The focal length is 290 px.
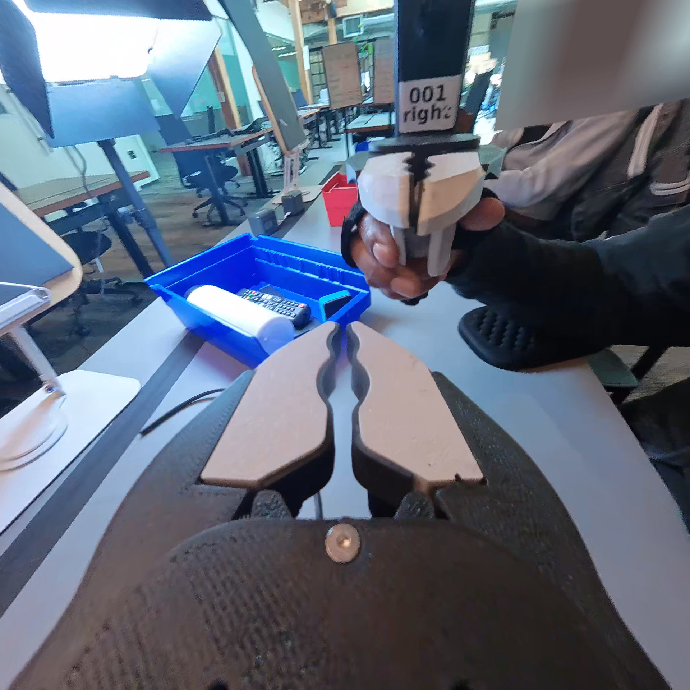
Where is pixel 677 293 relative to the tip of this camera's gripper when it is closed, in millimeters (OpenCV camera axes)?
(339, -43, 151)

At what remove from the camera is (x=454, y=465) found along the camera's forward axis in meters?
0.07

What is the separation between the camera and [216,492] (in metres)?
0.06

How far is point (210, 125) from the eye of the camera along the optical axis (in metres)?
3.81

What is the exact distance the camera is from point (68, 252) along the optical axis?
0.37 metres

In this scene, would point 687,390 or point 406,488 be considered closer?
point 406,488

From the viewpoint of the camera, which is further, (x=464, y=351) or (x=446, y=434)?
(x=464, y=351)

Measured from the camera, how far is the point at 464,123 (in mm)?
2127

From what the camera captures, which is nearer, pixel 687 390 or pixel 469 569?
pixel 469 569

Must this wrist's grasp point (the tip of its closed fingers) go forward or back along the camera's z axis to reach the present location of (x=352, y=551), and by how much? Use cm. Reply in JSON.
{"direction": "back", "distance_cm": 9.3}

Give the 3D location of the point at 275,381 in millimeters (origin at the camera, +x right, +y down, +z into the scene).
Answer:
(-22, 11, 91)

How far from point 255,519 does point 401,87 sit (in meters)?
0.25

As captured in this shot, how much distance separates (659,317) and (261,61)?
1.17 metres

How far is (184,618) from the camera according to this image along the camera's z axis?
0.136 ft

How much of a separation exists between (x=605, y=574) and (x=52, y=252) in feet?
2.08

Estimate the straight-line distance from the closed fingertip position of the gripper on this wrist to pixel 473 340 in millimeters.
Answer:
321

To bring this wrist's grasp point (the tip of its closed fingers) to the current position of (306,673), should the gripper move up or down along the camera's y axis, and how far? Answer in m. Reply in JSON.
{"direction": "down", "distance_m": 0.052}

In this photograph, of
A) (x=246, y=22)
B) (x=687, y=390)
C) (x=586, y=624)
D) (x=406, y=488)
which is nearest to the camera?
(x=586, y=624)

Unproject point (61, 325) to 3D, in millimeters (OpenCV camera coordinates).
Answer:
(-1911, -132, 1952)

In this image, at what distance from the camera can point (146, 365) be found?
463mm

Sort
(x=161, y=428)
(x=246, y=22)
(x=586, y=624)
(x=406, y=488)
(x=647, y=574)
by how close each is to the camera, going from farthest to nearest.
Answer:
1. (x=246, y=22)
2. (x=161, y=428)
3. (x=647, y=574)
4. (x=406, y=488)
5. (x=586, y=624)

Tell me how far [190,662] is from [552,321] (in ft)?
1.39

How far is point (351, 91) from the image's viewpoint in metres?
2.01

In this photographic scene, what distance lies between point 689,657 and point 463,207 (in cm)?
31.8

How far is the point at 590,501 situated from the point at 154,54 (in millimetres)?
823

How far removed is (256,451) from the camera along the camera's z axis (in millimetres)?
69

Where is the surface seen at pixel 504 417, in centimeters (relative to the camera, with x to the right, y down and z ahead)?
(18.1, 8.3, 32.8)
